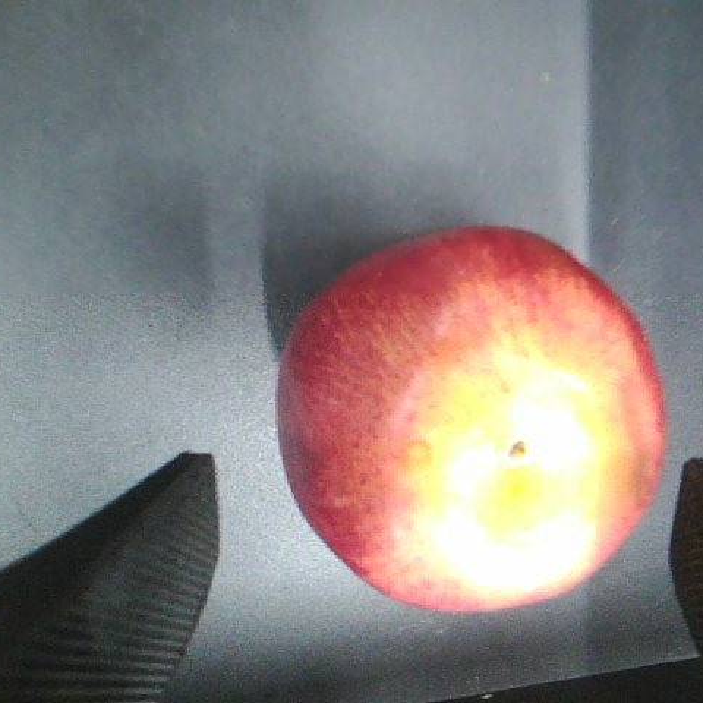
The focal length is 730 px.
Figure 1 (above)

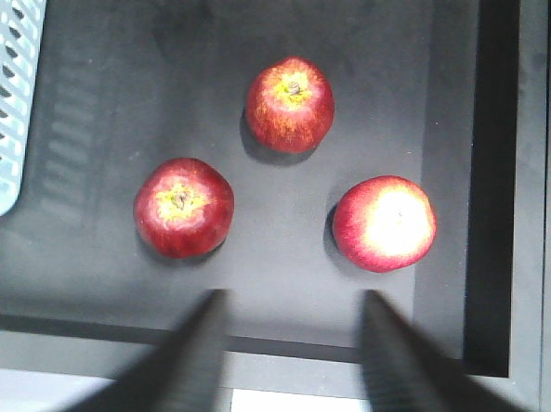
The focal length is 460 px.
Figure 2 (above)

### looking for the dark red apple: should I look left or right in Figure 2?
left

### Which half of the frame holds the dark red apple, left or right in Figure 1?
right

